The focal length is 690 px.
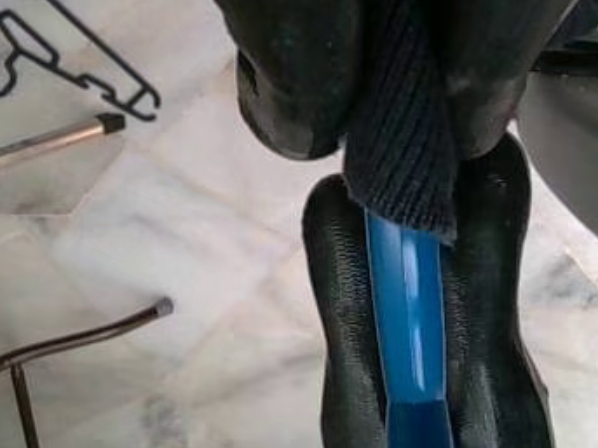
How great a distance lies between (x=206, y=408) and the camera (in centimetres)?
122.0

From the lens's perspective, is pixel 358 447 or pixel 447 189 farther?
pixel 358 447

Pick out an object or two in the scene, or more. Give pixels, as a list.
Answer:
- black hanger (42,21)

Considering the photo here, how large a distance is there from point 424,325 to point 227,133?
870 mm

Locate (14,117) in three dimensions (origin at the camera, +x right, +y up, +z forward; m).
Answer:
(-0.394, 0.149, 0.977)

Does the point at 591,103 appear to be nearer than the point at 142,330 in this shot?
Yes

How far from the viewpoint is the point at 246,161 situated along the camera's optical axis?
962 millimetres

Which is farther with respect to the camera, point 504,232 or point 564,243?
point 564,243

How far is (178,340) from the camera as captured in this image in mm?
1145

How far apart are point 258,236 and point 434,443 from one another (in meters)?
0.929

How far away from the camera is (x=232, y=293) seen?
108.2 cm

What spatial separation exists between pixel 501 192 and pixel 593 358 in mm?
1080

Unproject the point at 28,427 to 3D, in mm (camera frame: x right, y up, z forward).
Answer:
(-404, -304, 1090)

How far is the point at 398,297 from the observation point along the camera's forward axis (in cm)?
9.1

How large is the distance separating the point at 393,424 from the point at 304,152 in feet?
0.138

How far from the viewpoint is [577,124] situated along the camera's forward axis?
13.25 inches

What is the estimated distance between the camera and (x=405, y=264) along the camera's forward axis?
3.42 inches

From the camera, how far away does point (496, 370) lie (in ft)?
0.347
